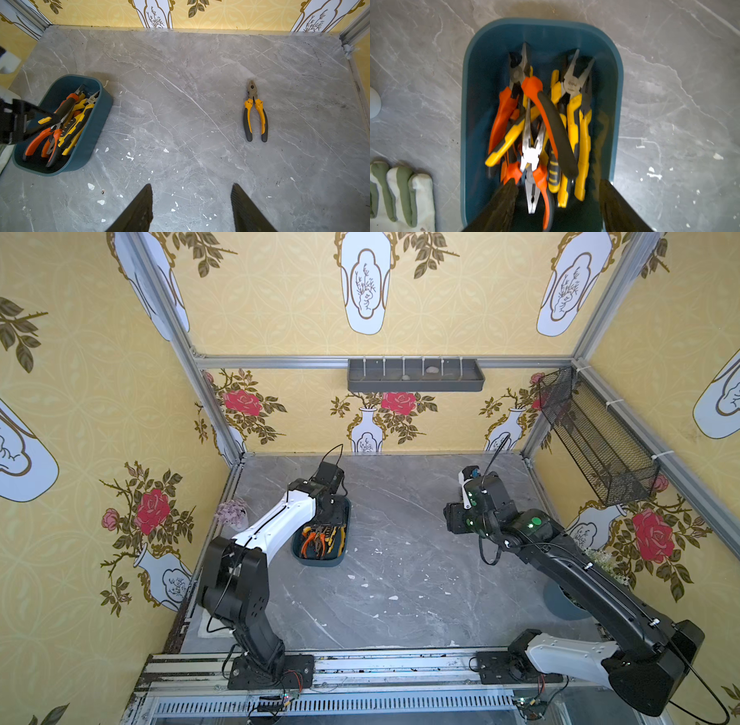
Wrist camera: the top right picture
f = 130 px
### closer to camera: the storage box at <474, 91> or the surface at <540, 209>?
It's the storage box at <474, 91>.

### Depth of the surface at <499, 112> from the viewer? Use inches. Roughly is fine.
6 inches or so.

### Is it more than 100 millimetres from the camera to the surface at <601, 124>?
Yes.

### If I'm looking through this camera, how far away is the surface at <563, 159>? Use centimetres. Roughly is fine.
Maybe 11 centimetres.

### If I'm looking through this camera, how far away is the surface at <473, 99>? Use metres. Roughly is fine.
It's about 0.14 metres away.

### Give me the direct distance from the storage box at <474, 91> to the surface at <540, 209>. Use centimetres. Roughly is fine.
Around 18 centimetres, point to point.

